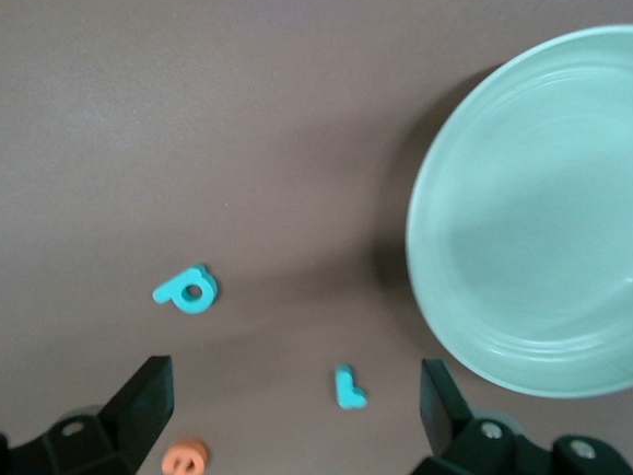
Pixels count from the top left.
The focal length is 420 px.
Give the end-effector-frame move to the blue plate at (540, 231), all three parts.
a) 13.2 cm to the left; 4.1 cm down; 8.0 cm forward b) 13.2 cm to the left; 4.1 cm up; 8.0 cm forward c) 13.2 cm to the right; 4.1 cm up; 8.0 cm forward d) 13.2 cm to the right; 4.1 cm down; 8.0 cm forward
c
